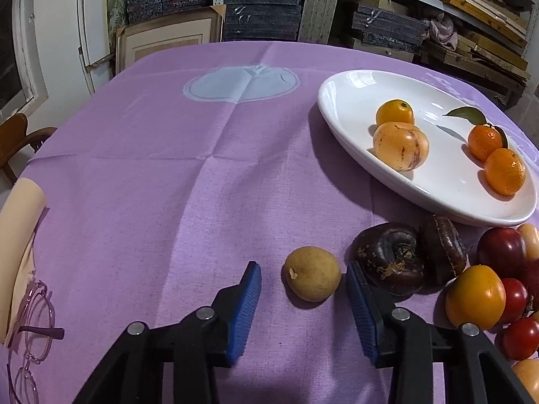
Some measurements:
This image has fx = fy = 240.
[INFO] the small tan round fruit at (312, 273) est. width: 2.8 cm
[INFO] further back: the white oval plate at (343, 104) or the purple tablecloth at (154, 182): The white oval plate
